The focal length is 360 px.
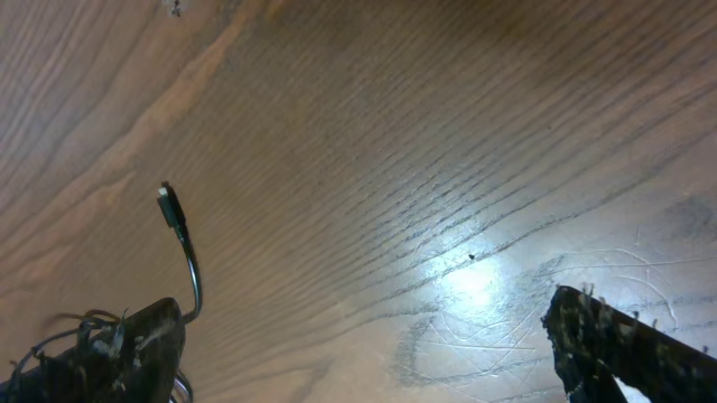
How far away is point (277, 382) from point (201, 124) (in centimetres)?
19.3

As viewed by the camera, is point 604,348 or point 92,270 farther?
point 92,270

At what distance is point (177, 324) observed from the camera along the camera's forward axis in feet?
0.31

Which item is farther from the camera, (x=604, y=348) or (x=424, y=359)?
(x=424, y=359)

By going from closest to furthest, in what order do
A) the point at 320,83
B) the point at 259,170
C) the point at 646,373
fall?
1. the point at 646,373
2. the point at 320,83
3. the point at 259,170

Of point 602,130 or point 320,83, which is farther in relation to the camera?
point 320,83

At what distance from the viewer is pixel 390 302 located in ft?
0.71

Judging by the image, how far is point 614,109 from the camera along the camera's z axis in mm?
152

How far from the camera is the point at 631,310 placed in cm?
17.6

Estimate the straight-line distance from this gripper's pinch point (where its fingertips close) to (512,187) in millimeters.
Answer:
117

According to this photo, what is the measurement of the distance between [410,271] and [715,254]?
13.6cm

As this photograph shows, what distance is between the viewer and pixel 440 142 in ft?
0.58

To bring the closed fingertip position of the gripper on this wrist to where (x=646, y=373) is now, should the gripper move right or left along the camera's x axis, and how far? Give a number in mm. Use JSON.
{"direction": "right", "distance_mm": 52}

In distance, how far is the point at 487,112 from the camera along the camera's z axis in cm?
16.7

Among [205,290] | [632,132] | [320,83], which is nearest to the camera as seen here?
[632,132]

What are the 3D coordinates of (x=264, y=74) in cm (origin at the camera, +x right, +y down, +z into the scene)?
(-4.8, -6.7, 19.4)

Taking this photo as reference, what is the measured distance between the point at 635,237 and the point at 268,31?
20.3cm

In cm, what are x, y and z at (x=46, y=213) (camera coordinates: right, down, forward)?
(-24.7, 1.1, 28.8)

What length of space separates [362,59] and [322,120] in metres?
0.04

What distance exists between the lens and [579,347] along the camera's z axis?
8.2 cm

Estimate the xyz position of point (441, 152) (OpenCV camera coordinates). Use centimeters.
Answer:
(4.3, -2.3, 17.9)

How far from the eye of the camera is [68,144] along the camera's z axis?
25.6cm

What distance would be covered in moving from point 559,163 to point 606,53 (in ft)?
0.16

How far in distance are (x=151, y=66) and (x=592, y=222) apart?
0.25 metres

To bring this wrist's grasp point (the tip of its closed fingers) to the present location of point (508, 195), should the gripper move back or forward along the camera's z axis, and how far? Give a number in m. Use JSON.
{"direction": "forward", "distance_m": 0.081}

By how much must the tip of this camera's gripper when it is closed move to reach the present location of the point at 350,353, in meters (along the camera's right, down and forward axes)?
(-0.003, 0.066, 0.144)

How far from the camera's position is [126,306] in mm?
296
